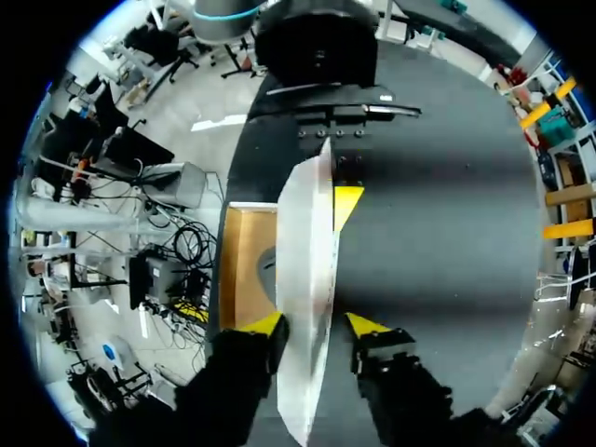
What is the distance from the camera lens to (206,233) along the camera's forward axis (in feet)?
3.17

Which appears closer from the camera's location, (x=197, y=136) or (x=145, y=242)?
(x=145, y=242)

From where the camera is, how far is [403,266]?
25.3cm

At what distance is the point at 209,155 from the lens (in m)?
1.12

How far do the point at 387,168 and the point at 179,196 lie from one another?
0.98m

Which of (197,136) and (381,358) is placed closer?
(381,358)

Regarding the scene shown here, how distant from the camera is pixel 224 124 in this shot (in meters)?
1.13

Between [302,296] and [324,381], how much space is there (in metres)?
0.24

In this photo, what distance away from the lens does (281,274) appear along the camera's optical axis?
118 mm

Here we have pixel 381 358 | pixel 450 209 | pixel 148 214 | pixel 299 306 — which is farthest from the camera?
pixel 148 214

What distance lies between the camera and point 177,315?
106.9 centimetres

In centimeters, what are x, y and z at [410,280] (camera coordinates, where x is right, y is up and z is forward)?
(14.2, -6.0, 25.1)

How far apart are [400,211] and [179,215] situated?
1141mm

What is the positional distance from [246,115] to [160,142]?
93.0cm

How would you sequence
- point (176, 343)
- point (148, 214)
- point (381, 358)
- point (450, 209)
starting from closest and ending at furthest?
point (381, 358) < point (450, 209) < point (148, 214) < point (176, 343)

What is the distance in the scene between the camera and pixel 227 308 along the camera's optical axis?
10.27 inches

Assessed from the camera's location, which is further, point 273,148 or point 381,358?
point 273,148

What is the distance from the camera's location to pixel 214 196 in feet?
3.27

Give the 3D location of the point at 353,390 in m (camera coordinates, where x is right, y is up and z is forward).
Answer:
(0.069, -0.250, 0.245)

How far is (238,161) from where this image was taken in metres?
0.29

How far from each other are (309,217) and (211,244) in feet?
3.34

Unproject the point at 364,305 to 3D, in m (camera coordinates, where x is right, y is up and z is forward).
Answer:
(0.074, -0.094, 0.255)

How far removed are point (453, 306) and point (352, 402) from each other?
23.4 centimetres
